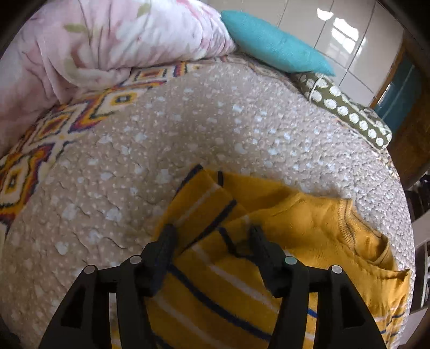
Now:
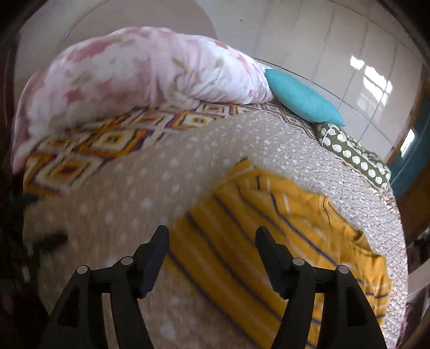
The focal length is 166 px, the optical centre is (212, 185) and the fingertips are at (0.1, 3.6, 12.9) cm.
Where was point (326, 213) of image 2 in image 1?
[349, 230]
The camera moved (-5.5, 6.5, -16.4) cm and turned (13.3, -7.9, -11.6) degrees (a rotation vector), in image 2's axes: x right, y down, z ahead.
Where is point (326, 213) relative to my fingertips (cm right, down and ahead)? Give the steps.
Match in image 1: (349, 230)
Lens distortion: too large to triangulate
Depth by eye ≈ 26.1 cm
Right of the camera ≈ 22.1 cm
Down from the camera ≈ 5.5 cm
From the fingertips = (right, down, depth) − fingertips = (22.1, 5.5, 26.1) − (0.1, 3.6, 12.9) = (22.0, 1.9, 13.2) cm
Would closing now pinch that exact spot? no
